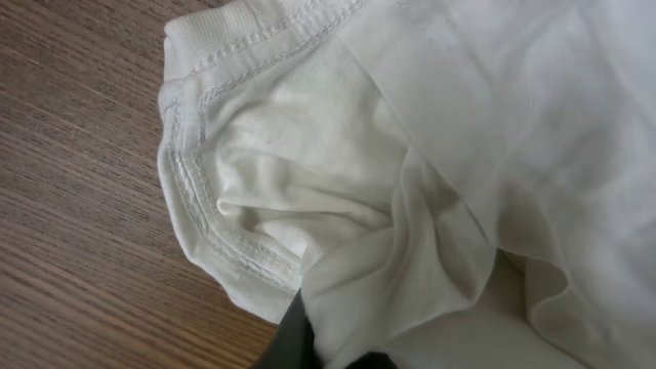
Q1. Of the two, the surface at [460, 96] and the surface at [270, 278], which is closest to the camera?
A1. the surface at [460, 96]

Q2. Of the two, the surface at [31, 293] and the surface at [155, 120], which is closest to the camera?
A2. the surface at [155, 120]

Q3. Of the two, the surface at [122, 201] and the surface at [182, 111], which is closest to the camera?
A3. the surface at [182, 111]

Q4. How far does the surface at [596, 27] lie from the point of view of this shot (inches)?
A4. 3.5 inches

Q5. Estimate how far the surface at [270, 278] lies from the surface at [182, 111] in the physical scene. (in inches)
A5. 2.5 inches

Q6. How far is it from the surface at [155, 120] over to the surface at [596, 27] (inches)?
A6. 5.2 inches

